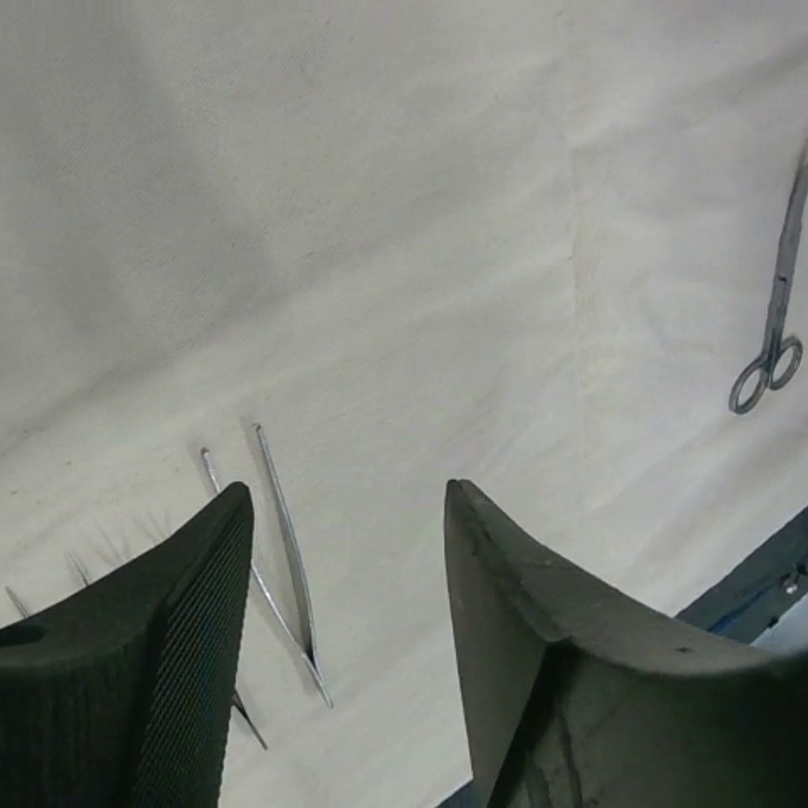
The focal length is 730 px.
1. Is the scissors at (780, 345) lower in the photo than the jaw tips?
no
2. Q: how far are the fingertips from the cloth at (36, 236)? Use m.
0.089 meters
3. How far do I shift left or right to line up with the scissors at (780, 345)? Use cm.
21.3 centimeters right
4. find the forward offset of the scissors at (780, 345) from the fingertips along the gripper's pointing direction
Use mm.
172 millimeters
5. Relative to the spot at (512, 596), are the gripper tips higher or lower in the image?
higher
